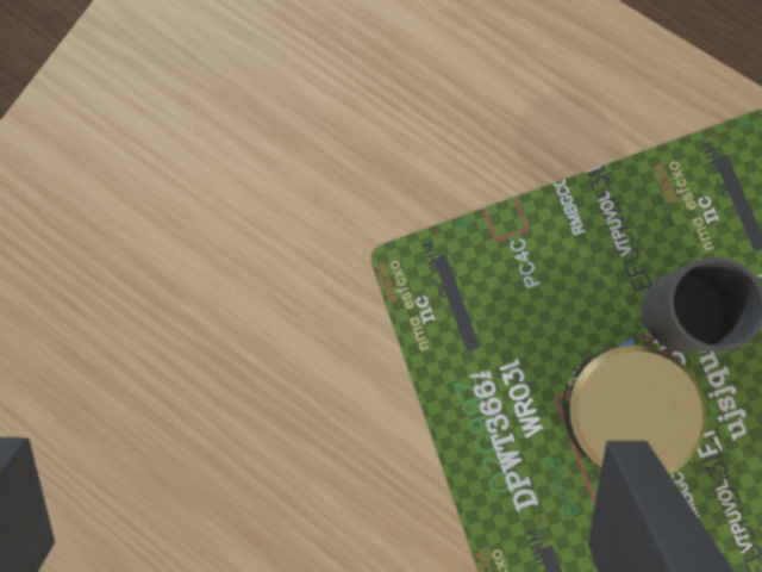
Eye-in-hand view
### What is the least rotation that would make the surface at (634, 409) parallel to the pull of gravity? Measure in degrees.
90°.

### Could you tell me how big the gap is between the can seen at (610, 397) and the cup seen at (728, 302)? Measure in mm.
8 millimeters.

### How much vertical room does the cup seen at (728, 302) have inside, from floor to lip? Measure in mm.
53 millimeters.

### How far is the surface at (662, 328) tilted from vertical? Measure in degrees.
1°.

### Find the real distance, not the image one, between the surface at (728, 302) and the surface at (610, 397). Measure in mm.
108 millimeters.

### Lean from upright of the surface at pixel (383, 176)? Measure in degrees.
90°.

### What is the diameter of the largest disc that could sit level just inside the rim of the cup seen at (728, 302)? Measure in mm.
52 millimeters.

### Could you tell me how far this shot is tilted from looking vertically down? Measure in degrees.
9°.

